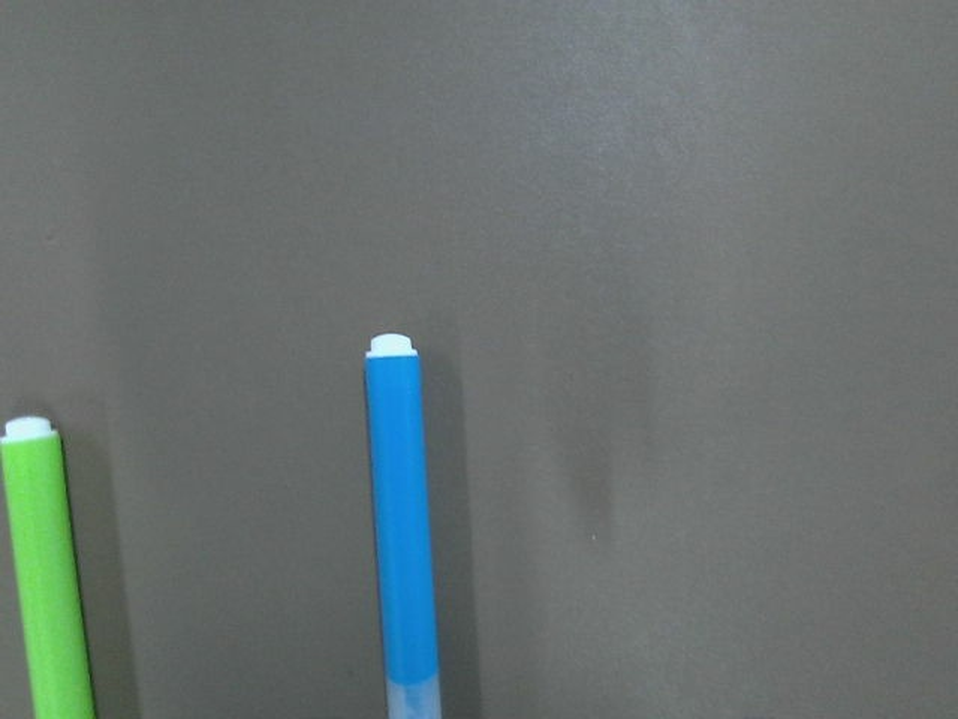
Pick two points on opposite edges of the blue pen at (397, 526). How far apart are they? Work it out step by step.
Actual size ≈ 1.5 cm
Edges: (376, 528), (429, 525)
Apparent size = sqrt((429 - 376)^2 + (528 - 525)^2) = 53 px
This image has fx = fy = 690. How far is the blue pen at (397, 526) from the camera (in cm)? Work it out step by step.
Distance from the camera = focal length * actual size / apparent size = 690 * 1.5 / 53 = 19.5 cm
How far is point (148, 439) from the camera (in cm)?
20.6
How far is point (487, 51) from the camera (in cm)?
20.5
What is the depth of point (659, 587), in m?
0.20
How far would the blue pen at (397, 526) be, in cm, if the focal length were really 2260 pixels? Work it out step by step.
Distance from the camera = focal length * actual size / apparent size = 2260 * 1.5 / 53 = 64.0 cm
